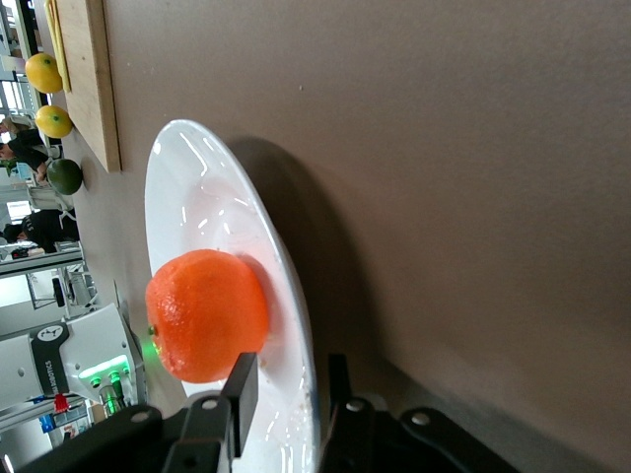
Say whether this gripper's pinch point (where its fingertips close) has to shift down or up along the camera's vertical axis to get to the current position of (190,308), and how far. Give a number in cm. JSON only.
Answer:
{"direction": "up", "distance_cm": 2.6}

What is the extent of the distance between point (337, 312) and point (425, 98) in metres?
0.10

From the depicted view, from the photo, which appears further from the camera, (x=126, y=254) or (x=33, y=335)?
(x=33, y=335)

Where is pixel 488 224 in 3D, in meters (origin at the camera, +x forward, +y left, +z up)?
(0.107, -0.048, 0.004)

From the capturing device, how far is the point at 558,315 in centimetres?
9.6

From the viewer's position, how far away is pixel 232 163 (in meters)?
0.15

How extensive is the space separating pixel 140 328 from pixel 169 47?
485 mm

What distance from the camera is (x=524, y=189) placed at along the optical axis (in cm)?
9.7

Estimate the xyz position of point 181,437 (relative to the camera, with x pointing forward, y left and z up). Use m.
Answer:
(0.100, 0.036, -0.053)

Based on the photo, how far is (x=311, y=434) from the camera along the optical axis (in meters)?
0.14

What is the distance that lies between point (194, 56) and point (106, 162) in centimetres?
31.3

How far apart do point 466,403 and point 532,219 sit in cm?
6.5

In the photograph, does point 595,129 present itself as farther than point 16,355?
No

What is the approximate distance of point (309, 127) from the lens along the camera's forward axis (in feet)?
0.54

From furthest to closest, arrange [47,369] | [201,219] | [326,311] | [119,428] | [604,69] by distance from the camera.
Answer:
1. [47,369]
2. [201,219]
3. [326,311]
4. [119,428]
5. [604,69]

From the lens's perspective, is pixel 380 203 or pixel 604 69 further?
pixel 380 203

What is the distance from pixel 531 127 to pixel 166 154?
0.20 meters

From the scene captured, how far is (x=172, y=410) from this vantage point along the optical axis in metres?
0.56

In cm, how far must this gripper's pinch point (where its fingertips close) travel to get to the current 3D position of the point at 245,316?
4.5

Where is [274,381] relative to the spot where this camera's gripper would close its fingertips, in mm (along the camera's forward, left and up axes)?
(61, 15, -25)

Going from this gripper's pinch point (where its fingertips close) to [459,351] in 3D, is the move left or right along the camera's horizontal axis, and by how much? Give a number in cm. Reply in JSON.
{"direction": "right", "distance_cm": 5.7}

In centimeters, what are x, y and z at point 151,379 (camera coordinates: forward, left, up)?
(65.3, 28.7, -24.5)

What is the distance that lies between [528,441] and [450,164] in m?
0.08

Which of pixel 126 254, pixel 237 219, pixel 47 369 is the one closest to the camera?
pixel 237 219

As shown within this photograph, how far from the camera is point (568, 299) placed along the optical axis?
94mm

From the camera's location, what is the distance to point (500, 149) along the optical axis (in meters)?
0.10

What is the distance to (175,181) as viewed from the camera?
0.808 ft
